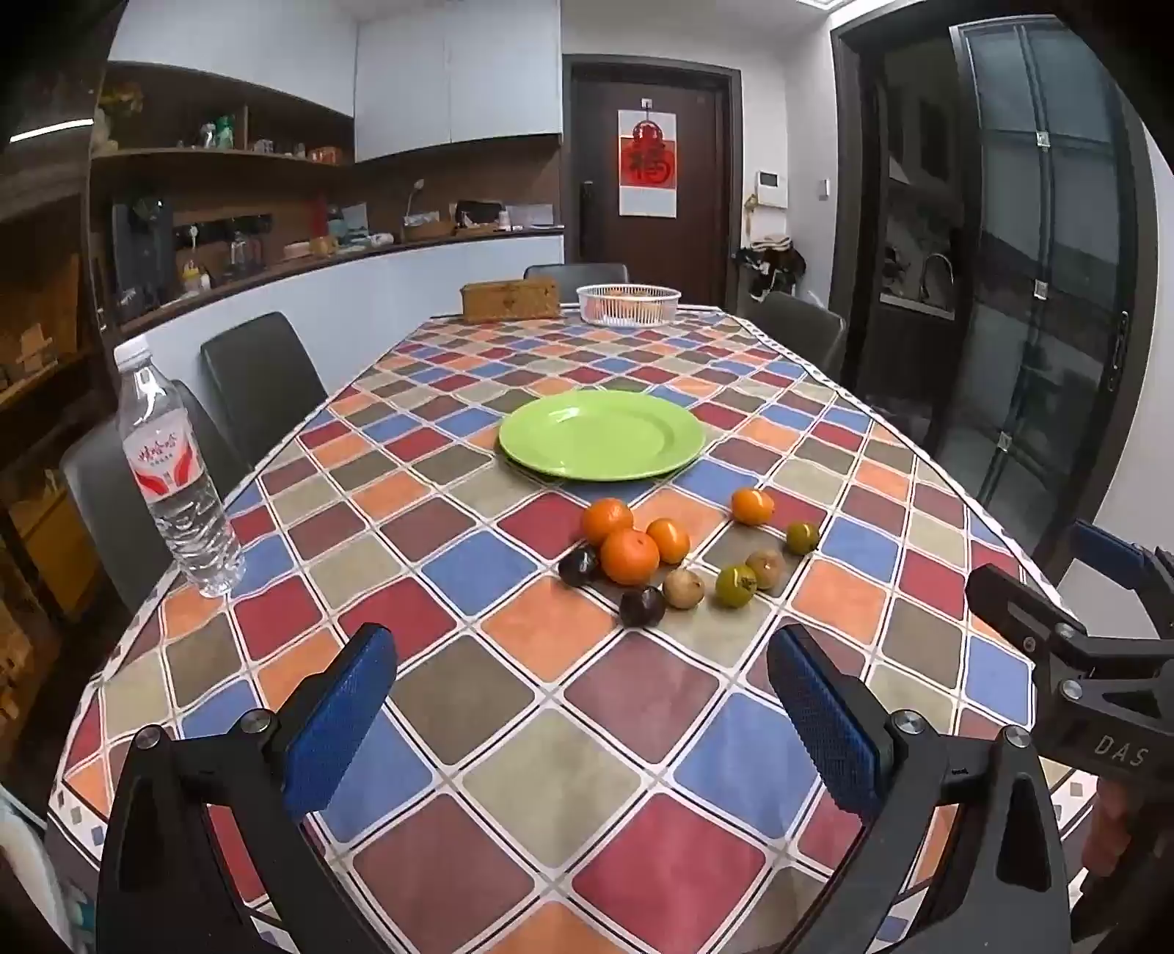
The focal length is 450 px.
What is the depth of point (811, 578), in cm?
30.7
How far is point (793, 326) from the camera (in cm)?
87.6
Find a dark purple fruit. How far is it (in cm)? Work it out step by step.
Pixel: (642, 607)
Opposite edges: (619, 606), (665, 606)
Apparent size = 665 − 619 = 46 px
Actual size ≈ 2.9 cm
Depth = focal length × actual size / apparent size = 450 × 2.9 / 46 = 28.4 cm
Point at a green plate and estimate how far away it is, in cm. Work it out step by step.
Pixel: (580, 435)
Opposite edges: (499, 435), (704, 435)
Apparent size = 704 − 499 = 205 px
Actual size ≈ 21.7 cm
Depth = focal length × actual size / apparent size = 450 × 21.7 / 205 = 47.6 cm
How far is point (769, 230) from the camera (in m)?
2.05
